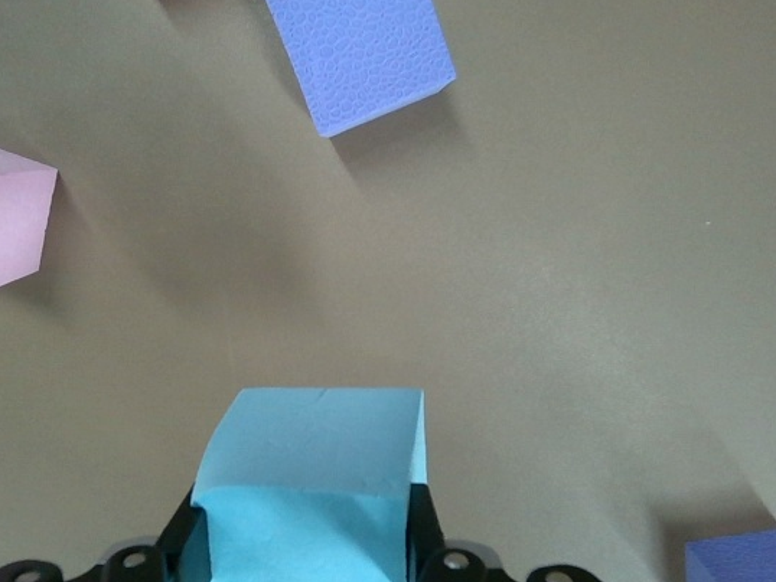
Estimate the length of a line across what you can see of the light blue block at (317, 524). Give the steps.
Actual span ≈ 4.9 cm
Edge pixels: (209, 524), (406, 524)
Span in the image = 406 - 209 = 197 px
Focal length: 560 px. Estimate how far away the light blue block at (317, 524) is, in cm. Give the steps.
Distance = focal length · actual span / span in the image = 560 · 4.9 / 197 = 13.9 cm
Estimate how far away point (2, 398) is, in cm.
34.1
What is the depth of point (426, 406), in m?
0.331
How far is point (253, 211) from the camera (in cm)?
30.0
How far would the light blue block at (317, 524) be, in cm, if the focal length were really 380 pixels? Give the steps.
Distance = focal length · actual span / span in the image = 380 · 4.9 / 197 = 9.5 cm
